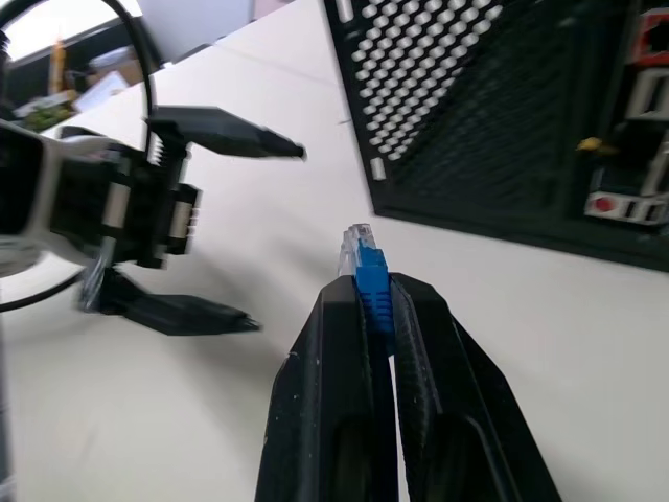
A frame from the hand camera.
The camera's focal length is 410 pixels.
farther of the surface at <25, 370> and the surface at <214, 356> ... surface at <25, 370>
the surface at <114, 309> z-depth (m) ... 0.190
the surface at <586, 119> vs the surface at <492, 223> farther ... surface at <492, 223>
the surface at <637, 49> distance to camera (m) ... 0.161
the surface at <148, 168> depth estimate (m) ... 0.192
